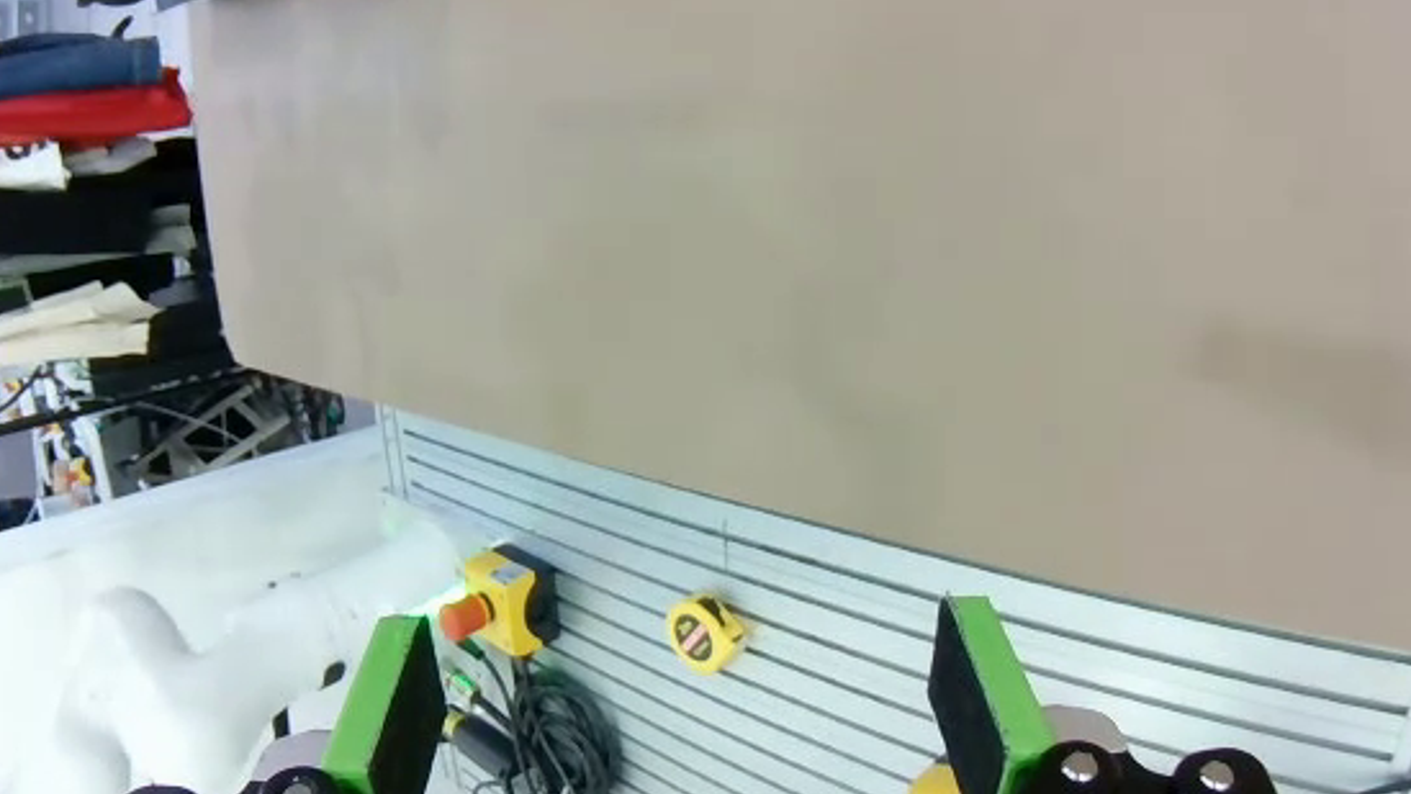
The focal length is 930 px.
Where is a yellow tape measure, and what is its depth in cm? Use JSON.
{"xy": [708, 635], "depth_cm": 68.5}
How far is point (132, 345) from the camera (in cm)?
162.8
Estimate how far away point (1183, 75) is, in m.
0.271
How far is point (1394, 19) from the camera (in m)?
0.214
